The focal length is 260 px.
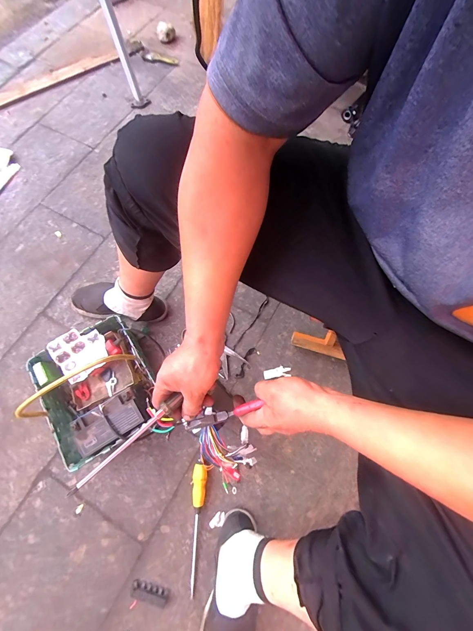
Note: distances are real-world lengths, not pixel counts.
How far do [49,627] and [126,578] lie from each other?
6.94 inches

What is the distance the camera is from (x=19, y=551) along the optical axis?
0.597 m

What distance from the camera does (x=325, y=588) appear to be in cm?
33.0

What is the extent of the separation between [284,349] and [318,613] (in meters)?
0.490

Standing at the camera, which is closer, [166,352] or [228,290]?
[228,290]

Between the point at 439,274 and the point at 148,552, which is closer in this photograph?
the point at 439,274

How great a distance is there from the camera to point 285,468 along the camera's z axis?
640 millimetres

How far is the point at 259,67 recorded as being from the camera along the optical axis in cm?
19.8

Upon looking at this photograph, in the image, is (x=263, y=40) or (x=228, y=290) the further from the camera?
(x=228, y=290)

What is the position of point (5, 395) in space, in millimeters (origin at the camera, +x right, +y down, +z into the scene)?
(-628, 217, 712)

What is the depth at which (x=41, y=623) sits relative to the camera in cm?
55.7

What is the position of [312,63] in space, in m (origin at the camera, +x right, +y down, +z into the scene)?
(0.056, -0.185, 0.193)

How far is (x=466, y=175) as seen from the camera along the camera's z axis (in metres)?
0.190

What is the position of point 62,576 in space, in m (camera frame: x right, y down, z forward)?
(-0.386, 0.580, 0.581)

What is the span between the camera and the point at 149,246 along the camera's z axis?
423 mm

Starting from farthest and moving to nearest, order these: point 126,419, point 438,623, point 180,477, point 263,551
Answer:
1. point 180,477
2. point 126,419
3. point 263,551
4. point 438,623

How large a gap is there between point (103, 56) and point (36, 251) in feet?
3.999

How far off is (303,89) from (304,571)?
55.9cm

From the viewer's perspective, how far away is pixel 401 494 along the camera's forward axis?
307 millimetres

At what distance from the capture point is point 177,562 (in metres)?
0.584

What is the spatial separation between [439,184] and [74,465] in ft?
2.475

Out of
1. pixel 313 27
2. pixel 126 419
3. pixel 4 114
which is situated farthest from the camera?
pixel 4 114

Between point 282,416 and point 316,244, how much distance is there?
23.4 cm
